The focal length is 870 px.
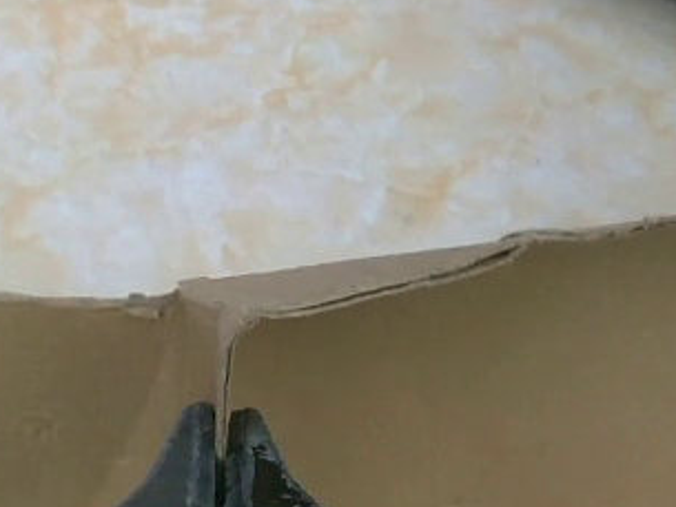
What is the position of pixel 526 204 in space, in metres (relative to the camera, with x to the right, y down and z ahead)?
(0.093, -0.024, 0.454)

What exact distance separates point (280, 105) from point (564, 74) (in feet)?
0.558

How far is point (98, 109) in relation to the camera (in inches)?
17.04

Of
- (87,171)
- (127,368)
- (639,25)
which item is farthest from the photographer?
(639,25)

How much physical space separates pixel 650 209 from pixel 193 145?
236 millimetres

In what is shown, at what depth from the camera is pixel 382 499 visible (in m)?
0.215

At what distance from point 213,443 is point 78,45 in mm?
376

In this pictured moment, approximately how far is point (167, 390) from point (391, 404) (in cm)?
5.3

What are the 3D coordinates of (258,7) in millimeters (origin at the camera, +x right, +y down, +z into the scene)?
(-46, -139, 500)

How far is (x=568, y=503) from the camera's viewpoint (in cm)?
25.4

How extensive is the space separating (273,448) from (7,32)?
0.394 m

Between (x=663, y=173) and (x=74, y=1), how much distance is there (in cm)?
33.2

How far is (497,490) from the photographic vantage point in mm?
235

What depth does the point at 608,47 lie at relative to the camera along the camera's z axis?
0.541 meters

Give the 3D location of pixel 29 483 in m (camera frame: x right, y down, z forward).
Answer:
(-0.067, 0.050, 0.179)

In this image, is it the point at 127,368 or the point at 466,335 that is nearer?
the point at 127,368

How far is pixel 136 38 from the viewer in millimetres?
467

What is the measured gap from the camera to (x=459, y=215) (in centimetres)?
44.1

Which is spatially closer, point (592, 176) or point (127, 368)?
point (127, 368)

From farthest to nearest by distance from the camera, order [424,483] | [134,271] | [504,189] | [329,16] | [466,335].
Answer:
[329,16] > [504,189] > [134,271] > [424,483] > [466,335]

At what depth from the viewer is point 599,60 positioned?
0.532 metres

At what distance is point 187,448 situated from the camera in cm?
12.1

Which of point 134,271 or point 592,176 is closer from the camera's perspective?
point 134,271
